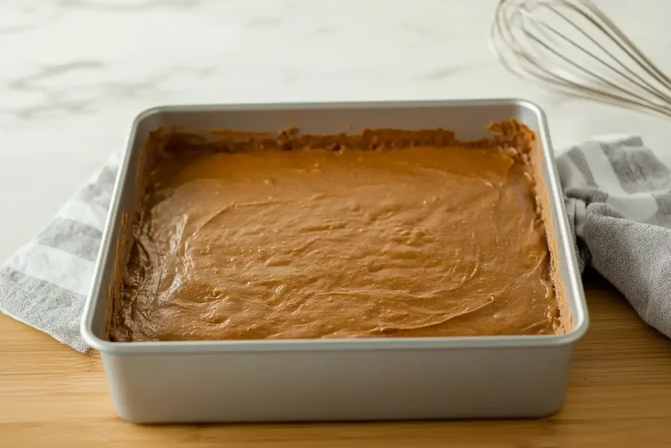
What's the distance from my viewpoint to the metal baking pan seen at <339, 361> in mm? 606 millimetres
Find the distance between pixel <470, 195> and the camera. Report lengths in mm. 749 millimetres
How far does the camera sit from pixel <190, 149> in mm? 785 millimetres
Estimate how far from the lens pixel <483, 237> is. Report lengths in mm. 717 millimetres
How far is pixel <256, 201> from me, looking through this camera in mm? 748 millimetres
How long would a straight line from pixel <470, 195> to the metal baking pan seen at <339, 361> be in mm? 180 millimetres
